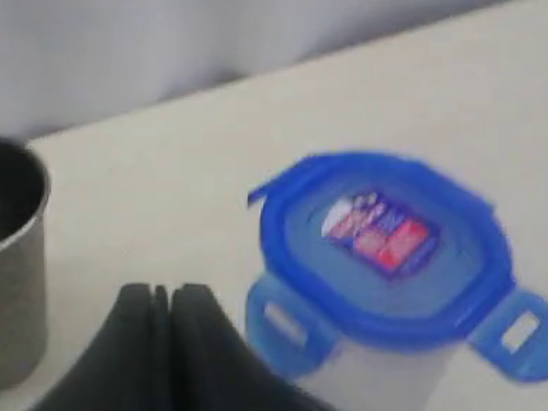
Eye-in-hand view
Would you mind estimating how wide the lid located at (399, 252) is in metres? Just the number.
Answer: 0.088
What's the distance from my viewpoint to the lid located at (399, 252) in metres? Just the number.
Answer: 0.247
Estimate how far from the lens the container located at (386, 276) is. Measure in metres. Just the number.
Answer: 0.239
